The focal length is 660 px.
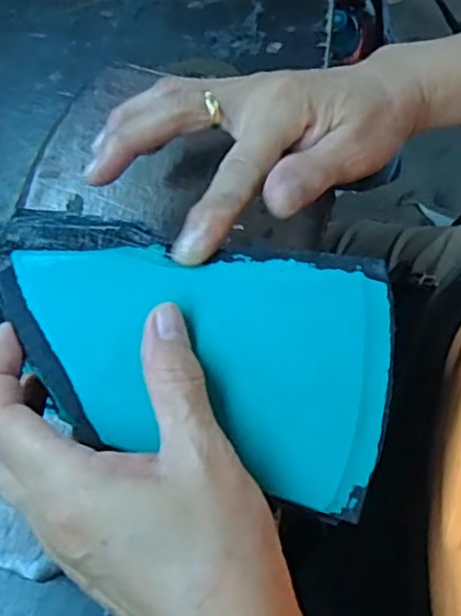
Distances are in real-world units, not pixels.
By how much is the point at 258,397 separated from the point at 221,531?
54 mm

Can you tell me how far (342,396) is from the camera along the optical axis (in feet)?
0.852

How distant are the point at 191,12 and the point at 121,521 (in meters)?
0.333

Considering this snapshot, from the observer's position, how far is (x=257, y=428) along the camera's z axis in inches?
10.15

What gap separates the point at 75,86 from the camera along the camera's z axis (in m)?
0.416

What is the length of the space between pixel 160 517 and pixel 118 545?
0.015 meters

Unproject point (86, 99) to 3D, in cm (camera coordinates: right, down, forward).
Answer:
(-8.8, -12.8, 39.6)

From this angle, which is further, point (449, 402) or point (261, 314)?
point (449, 402)

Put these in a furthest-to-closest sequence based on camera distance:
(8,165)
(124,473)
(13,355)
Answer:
(8,165)
(13,355)
(124,473)

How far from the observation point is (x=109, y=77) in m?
0.400

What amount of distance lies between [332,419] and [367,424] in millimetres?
13

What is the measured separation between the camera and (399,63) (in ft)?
1.054

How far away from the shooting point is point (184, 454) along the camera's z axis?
23.7 cm

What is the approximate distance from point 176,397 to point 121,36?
0.282 m

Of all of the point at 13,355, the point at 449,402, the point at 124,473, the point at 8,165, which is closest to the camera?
the point at 124,473

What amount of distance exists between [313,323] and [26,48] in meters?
0.293

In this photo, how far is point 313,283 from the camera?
0.273 m

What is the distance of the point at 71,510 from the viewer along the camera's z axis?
22.9 centimetres

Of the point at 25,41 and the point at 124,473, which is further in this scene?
the point at 25,41

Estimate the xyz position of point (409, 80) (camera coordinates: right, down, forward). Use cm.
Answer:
(9.0, -11.4, 31.7)

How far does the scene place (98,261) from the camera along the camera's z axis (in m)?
0.280

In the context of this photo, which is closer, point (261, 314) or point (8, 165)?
point (261, 314)

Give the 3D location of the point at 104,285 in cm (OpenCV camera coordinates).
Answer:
(-5.1, -1.0, 27.6)
